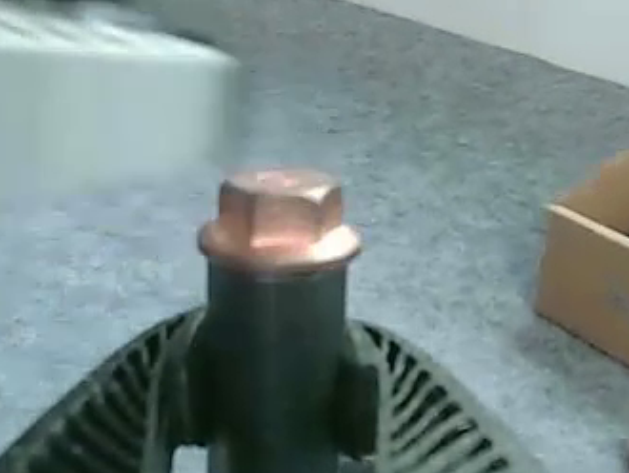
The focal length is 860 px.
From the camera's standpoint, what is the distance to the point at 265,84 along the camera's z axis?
0.53 m

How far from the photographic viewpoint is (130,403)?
0.337 ft

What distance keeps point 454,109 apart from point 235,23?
7.80 inches

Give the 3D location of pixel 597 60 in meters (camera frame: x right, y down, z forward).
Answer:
(0.173, -0.108, 0.517)

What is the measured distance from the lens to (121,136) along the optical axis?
107mm

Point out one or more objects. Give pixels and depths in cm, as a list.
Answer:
- black sleeve (275, 376): 10.8 cm

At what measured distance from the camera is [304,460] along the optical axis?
113mm

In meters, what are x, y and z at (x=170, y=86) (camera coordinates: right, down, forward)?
(-0.019, -0.020, 0.113)

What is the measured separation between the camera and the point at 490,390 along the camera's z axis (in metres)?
0.31

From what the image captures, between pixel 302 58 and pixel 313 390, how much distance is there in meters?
0.47

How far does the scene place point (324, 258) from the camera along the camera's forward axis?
105 mm

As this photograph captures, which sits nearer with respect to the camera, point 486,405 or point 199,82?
point 199,82

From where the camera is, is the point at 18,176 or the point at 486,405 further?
the point at 486,405

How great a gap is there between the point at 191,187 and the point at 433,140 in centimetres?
13.3

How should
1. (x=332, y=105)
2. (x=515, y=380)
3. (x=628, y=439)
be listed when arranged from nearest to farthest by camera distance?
(x=628, y=439)
(x=515, y=380)
(x=332, y=105)

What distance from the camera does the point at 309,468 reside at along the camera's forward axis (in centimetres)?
11.4

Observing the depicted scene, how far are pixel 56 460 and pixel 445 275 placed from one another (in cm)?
28.7

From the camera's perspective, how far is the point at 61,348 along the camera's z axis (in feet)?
1.11
